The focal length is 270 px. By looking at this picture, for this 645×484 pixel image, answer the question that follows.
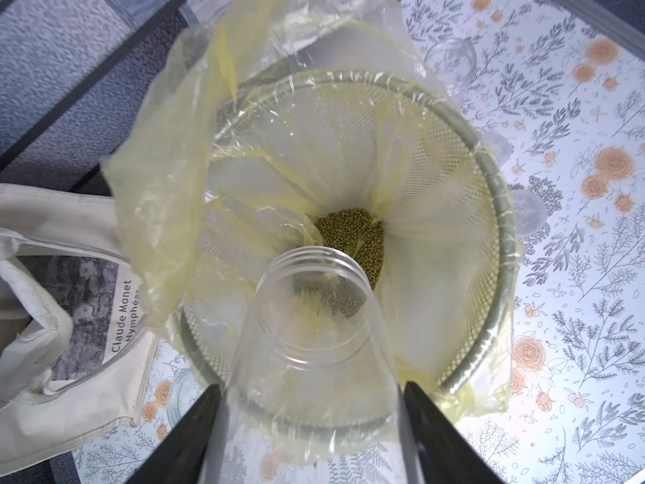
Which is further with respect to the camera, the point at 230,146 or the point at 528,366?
the point at 528,366

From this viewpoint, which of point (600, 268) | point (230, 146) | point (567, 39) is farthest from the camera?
point (567, 39)

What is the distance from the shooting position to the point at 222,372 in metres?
0.177

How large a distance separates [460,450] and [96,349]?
49.9cm

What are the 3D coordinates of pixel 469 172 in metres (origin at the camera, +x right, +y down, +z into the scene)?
(0.099, -0.044, 0.189)

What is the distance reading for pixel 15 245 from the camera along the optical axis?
282 millimetres

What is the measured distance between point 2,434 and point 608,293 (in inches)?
30.31

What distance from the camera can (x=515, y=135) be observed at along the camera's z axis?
0.438m

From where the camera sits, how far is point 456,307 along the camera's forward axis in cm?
19.4

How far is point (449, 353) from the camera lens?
17.0 cm

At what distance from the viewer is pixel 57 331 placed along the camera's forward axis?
313mm

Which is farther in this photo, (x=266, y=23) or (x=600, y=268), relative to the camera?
(x=600, y=268)

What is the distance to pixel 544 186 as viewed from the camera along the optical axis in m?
0.417

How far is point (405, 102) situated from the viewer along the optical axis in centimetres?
19.6

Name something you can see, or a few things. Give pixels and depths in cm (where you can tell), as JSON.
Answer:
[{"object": "clear jar", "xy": [311, 319]}, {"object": "bin", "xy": [501, 197], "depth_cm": 17.1}]

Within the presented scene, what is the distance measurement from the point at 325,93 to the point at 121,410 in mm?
553

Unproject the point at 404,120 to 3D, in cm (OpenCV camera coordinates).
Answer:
(6.1, -8.6, 20.8)

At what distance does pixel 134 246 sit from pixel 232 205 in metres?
0.103
